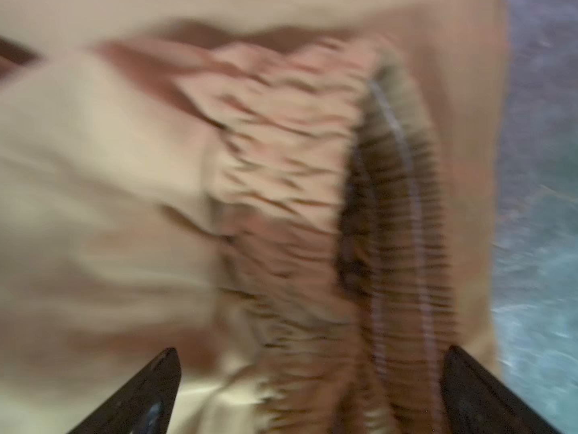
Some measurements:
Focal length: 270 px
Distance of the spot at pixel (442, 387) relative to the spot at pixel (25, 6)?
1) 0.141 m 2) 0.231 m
2
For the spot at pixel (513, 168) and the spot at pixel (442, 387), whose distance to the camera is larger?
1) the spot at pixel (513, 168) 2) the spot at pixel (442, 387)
1
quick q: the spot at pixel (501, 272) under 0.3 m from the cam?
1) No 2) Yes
2
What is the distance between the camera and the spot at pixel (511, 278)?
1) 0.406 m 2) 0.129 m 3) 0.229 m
2
